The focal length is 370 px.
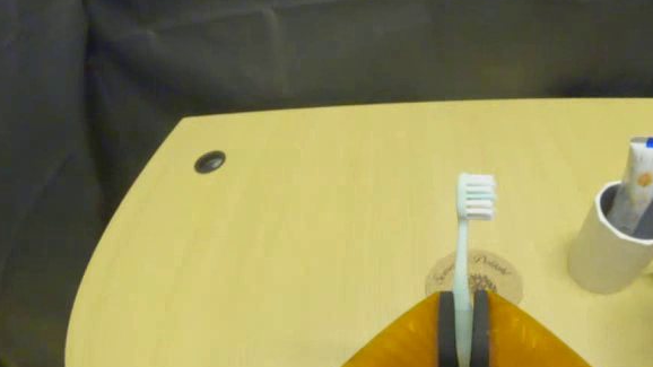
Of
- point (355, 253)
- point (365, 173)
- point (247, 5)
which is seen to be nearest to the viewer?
point (355, 253)

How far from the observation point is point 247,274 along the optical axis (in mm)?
381

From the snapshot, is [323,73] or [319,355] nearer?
[319,355]

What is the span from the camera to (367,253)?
0.369m

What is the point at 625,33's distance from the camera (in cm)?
43.8

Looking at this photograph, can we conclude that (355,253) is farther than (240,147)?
No

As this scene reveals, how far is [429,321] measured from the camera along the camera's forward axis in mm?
116

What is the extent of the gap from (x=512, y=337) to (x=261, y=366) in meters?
0.269

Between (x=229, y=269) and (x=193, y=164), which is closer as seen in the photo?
(x=229, y=269)

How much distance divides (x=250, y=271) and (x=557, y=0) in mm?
667

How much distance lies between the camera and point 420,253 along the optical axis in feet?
1.154

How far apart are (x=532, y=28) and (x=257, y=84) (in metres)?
0.557

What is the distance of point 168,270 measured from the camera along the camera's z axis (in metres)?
0.410

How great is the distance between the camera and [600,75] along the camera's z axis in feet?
1.679

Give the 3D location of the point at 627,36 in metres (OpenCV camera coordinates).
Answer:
(0.533, -0.314, 0.440)

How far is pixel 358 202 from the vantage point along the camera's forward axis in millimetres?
433

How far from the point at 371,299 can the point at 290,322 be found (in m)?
0.082

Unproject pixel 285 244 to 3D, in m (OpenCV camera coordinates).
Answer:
(-0.049, 0.076, 0.403)

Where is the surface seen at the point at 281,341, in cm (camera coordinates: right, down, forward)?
(-5.4, 16.3, 30.9)

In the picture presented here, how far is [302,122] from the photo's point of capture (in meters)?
0.622

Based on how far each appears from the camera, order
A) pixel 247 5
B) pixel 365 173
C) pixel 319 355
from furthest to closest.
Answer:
pixel 247 5 > pixel 365 173 > pixel 319 355

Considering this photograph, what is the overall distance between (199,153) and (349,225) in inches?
13.49

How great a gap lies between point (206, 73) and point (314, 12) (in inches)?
11.28
